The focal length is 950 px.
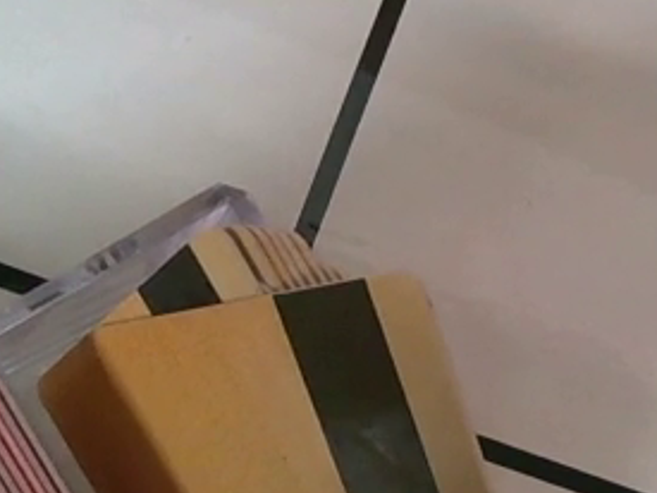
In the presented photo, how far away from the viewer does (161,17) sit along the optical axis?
0.174 meters

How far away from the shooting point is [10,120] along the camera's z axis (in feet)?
0.565

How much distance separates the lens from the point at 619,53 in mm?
172

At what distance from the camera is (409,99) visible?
0.172 metres

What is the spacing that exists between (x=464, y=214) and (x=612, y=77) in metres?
0.038

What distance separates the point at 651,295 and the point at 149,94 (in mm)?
95

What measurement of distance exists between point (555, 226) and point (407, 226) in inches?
1.06

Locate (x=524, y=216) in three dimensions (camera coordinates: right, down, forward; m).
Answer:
(0.035, -0.005, 0.169)

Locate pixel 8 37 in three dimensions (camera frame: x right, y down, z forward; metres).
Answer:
(-0.052, -0.034, 0.174)

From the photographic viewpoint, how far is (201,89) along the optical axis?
0.172 metres

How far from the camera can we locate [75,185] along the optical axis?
0.171 meters

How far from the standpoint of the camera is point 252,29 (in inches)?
6.83

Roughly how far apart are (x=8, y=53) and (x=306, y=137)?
51mm

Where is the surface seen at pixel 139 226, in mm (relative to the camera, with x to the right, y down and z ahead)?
(-31, -3, 170)

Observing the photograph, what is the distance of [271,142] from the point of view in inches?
6.73

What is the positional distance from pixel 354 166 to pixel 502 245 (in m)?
0.030

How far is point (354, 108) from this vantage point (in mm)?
172

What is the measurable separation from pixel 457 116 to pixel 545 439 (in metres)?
0.060
